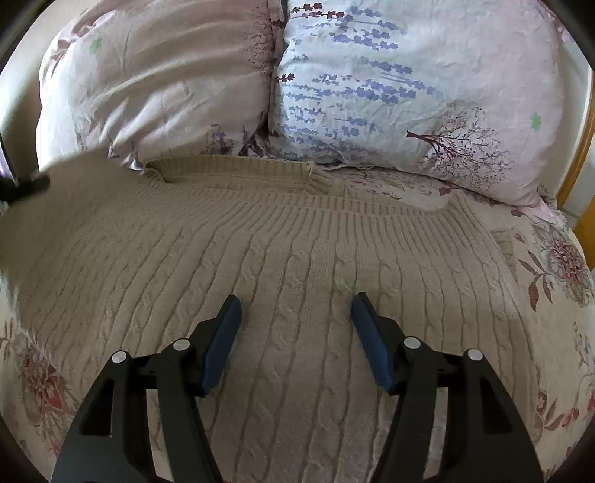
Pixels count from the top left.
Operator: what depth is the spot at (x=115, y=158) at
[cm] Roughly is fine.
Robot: 20 centimetres
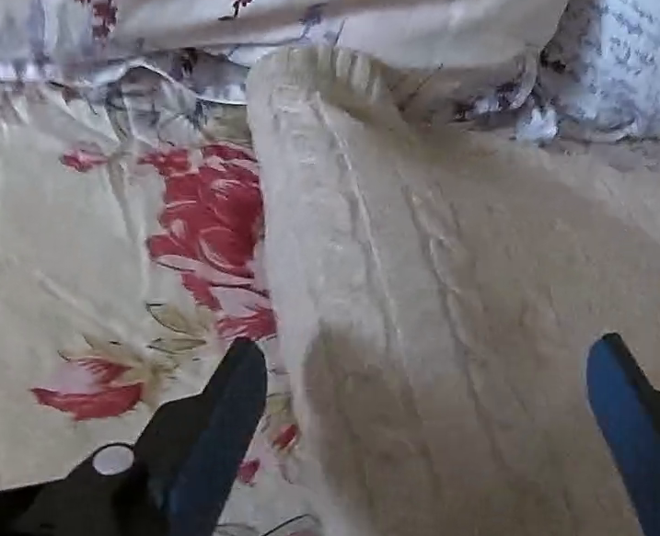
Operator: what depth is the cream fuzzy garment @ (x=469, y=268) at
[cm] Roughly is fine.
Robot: 15 centimetres
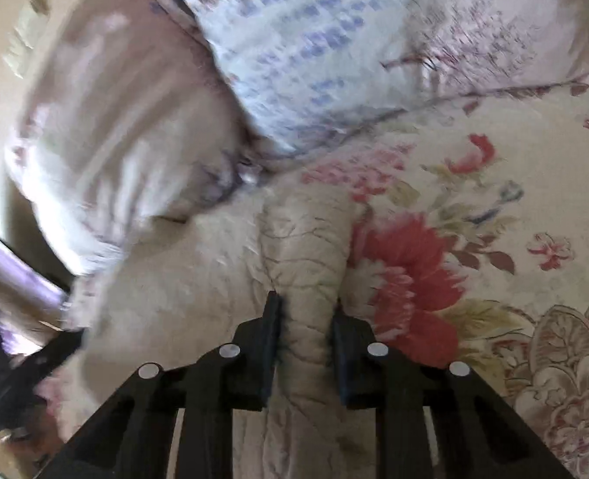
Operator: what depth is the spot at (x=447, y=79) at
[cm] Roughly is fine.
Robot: 16 centimetres
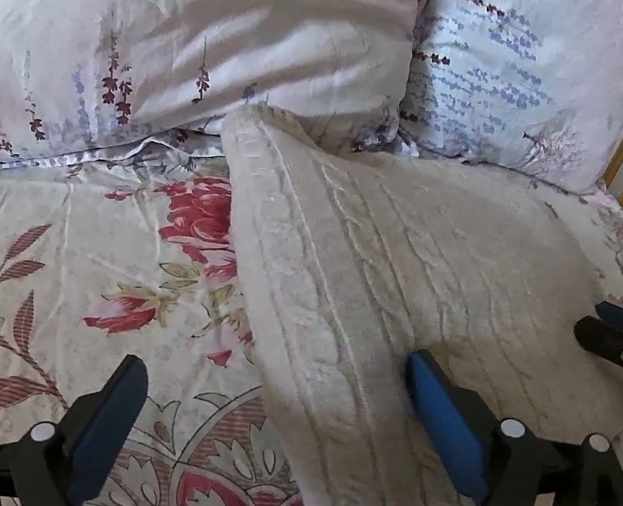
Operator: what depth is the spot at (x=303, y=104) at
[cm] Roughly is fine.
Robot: 23 centimetres
